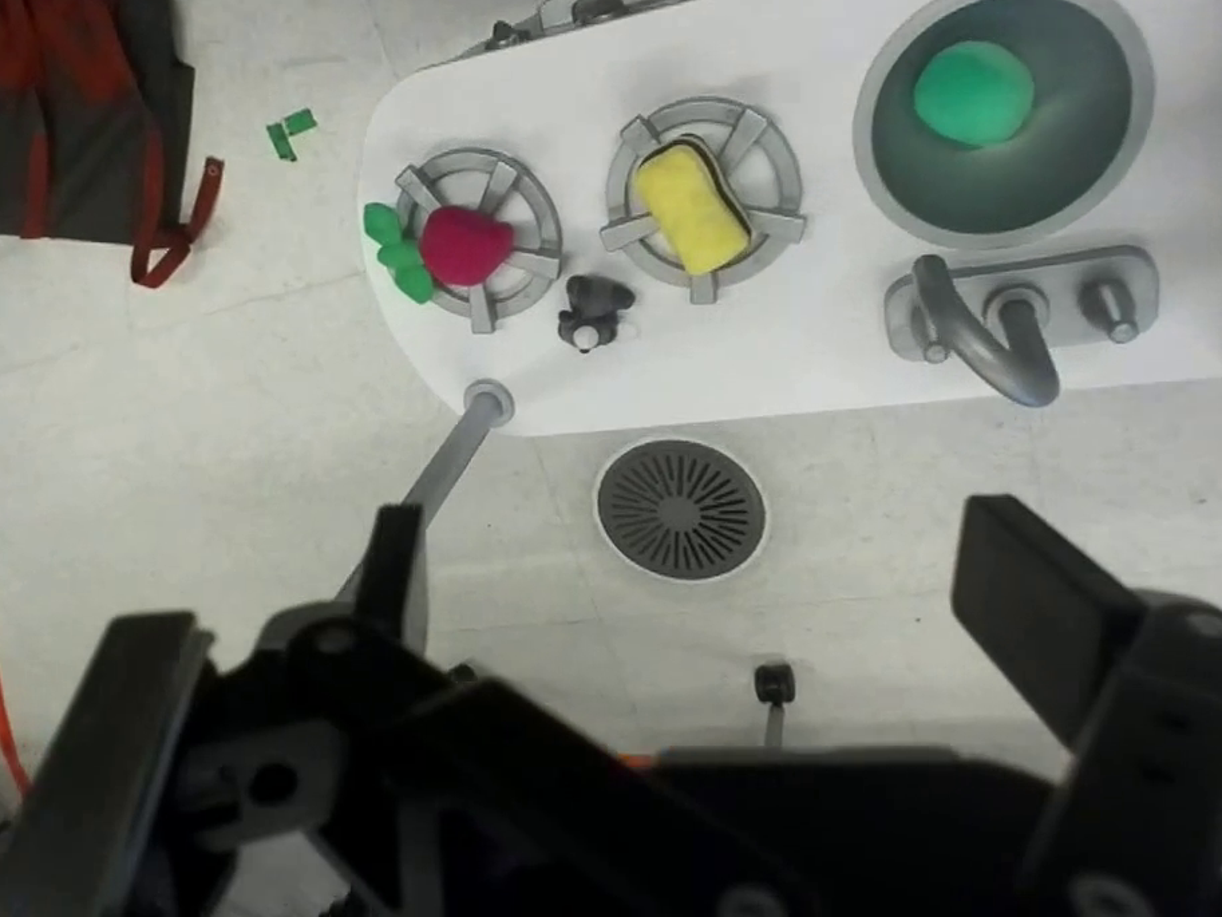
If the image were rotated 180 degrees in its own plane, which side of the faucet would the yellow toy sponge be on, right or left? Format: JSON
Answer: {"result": "right"}
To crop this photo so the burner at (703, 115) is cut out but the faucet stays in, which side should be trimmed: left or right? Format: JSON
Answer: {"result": "left"}
